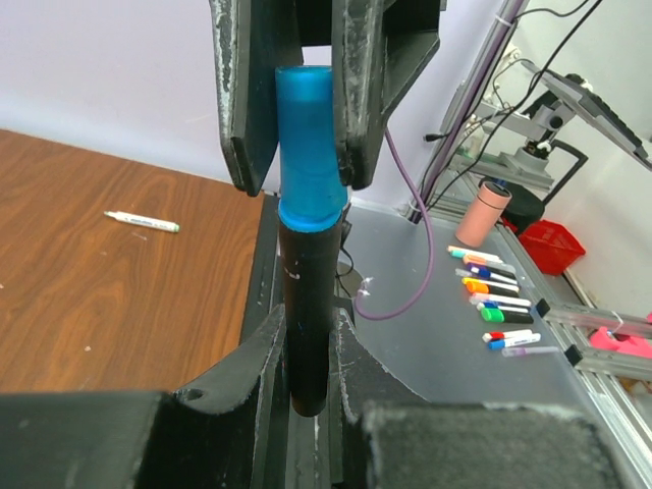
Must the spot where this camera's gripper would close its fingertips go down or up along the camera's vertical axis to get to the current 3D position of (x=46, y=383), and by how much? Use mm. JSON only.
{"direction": "down", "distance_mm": 112}

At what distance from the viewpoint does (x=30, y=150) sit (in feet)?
2.27

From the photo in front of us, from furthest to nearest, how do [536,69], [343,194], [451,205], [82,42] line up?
[451,205], [536,69], [82,42], [343,194]

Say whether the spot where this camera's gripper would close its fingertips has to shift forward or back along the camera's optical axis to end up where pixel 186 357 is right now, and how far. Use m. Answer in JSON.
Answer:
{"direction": "forward", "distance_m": 0.318}

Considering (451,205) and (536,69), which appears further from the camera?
(451,205)

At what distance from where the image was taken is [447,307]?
689mm

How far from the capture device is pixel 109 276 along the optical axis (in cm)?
52.4

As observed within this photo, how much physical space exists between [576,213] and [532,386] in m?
2.65

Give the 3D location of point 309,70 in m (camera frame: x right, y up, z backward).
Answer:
(-0.005, 0.036, -0.080)

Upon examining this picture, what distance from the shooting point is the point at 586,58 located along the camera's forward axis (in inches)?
85.35

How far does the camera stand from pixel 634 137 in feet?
1.99

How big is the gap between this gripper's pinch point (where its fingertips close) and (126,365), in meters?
0.38

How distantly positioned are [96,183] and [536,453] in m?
0.78

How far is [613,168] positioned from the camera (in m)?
2.53

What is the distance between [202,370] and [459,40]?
0.69 meters

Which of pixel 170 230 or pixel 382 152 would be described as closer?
pixel 170 230

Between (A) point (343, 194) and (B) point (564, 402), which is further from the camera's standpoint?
(B) point (564, 402)

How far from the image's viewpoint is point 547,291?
821 mm

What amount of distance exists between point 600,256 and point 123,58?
2794mm

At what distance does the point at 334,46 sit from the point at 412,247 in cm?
75.9

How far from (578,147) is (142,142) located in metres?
2.89

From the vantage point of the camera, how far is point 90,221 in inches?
23.42

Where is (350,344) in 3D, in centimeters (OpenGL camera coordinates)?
(0.5, -2.6, -10.7)

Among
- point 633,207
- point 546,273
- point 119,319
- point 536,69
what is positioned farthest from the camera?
point 546,273

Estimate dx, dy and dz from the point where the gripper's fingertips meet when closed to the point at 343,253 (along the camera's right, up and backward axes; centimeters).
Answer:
(2.9, 1.5, -57.6)

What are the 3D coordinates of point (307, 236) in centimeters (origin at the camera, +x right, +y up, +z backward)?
(-0.6, 0.3, -9.2)

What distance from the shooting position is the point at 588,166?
2.74m
